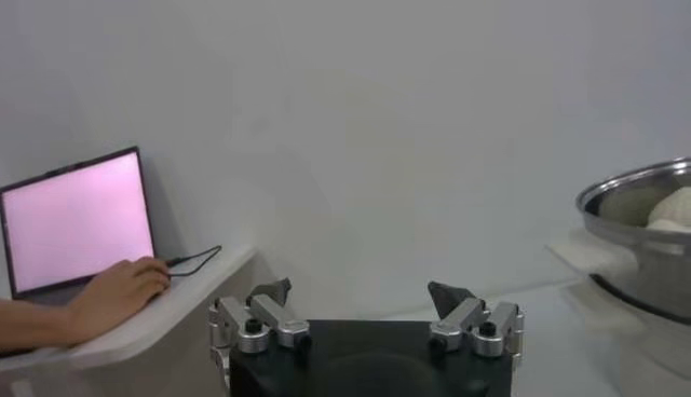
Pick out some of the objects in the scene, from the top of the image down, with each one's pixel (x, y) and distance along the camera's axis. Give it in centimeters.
laptop: [63, 228], 72.0 cm
black cable: [599, 281], 35.2 cm

